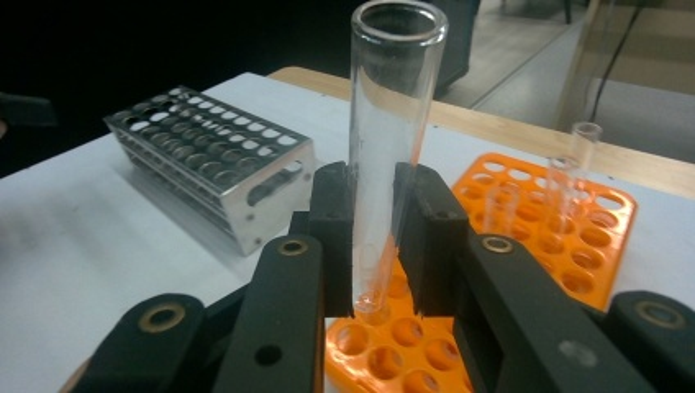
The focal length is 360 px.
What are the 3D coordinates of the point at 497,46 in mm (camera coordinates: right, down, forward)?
(1091, -1086, 2571)

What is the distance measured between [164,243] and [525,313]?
35.9 cm

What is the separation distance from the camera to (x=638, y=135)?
152.1cm

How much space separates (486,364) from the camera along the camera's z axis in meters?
0.067

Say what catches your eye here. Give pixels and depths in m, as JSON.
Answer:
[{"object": "tube", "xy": [392, 148], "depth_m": 0.073}]

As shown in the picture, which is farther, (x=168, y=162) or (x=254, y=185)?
(x=168, y=162)

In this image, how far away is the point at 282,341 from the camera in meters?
0.051

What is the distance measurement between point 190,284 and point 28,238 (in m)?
0.208

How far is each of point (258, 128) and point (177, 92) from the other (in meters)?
0.165

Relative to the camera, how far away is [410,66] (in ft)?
0.203

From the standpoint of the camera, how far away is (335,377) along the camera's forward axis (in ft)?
0.636

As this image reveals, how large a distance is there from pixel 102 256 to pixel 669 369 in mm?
405

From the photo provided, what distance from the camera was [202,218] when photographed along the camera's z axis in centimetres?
36.9

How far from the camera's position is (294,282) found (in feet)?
0.207

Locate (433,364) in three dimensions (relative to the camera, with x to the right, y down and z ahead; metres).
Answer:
(0.046, 0.090, 0.190)

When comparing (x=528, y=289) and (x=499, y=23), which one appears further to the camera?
(x=499, y=23)

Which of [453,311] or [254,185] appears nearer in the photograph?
[453,311]

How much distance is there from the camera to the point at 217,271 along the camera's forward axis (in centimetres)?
31.4
